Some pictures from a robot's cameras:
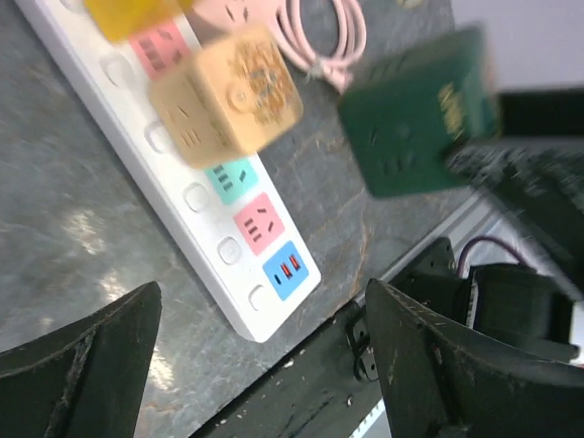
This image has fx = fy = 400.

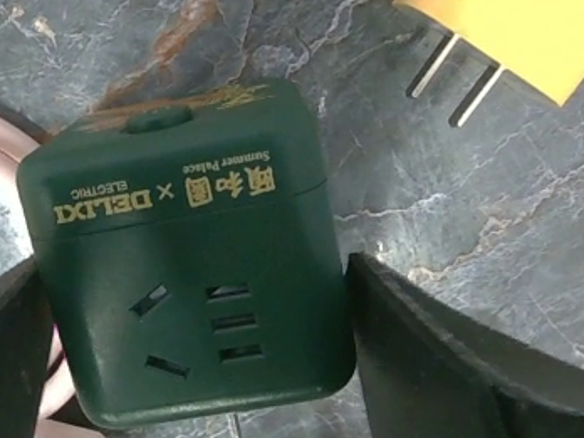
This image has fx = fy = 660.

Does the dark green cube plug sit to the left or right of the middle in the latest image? left
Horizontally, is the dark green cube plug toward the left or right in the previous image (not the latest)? right
